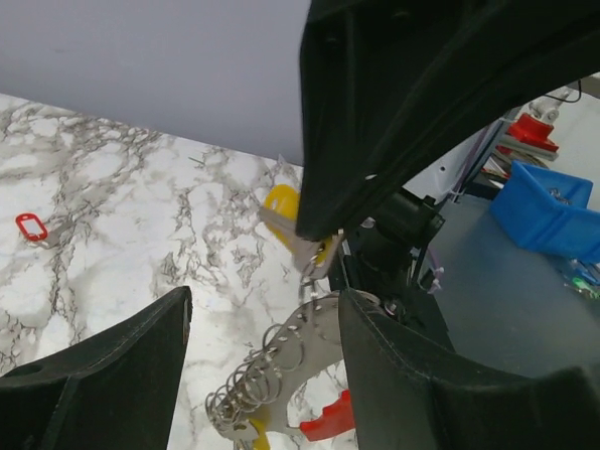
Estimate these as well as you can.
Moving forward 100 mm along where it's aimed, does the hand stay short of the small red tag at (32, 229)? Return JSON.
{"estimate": true}
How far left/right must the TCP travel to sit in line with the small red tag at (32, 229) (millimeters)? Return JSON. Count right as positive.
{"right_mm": -273}
